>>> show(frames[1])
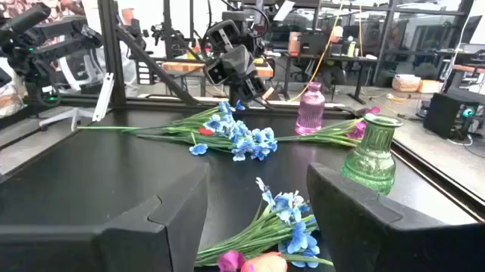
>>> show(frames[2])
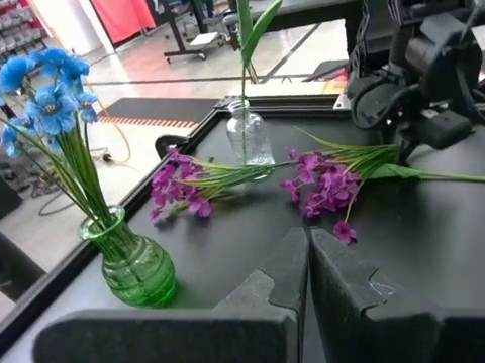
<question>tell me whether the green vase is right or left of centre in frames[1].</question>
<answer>Right.</answer>
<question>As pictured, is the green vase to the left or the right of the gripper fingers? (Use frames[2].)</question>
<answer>Left.</answer>
